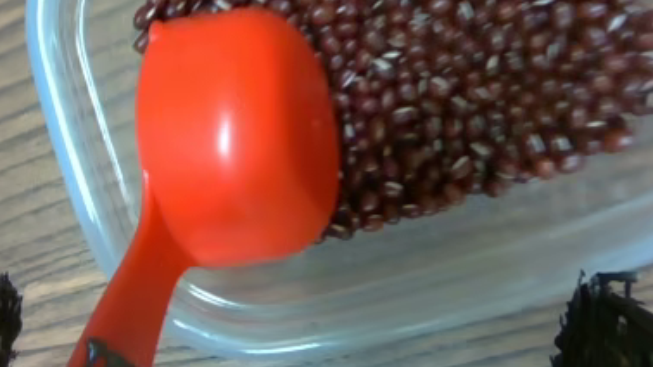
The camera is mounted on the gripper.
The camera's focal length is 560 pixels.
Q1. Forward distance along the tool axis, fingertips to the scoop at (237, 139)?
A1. Looks like 3 cm.

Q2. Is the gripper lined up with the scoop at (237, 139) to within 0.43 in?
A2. No

